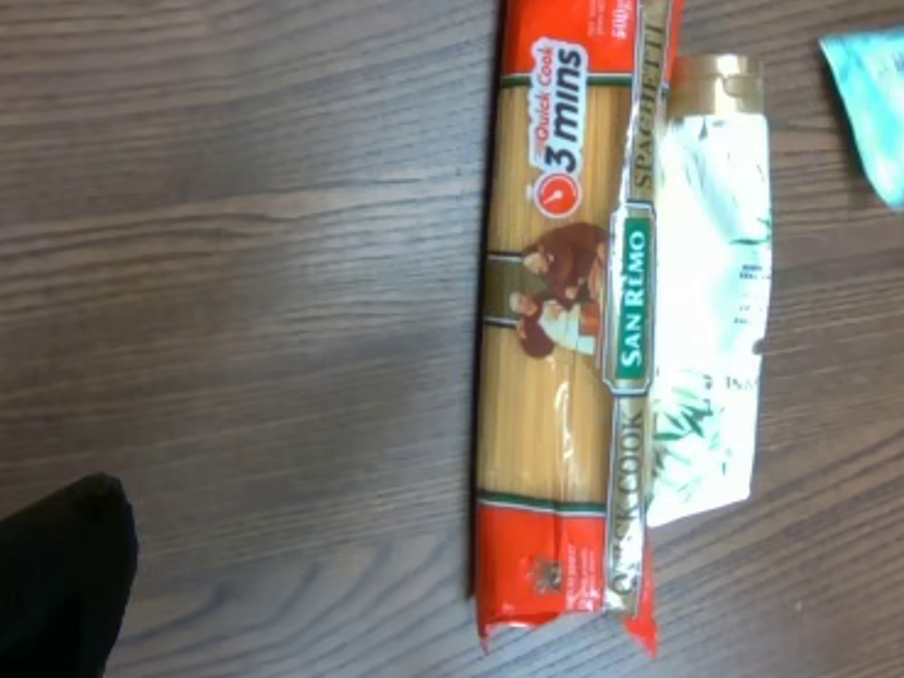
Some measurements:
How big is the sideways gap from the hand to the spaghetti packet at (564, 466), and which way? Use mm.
right: 12 mm
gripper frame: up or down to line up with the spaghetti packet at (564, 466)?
down
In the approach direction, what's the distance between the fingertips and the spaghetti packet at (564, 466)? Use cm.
18.9 cm
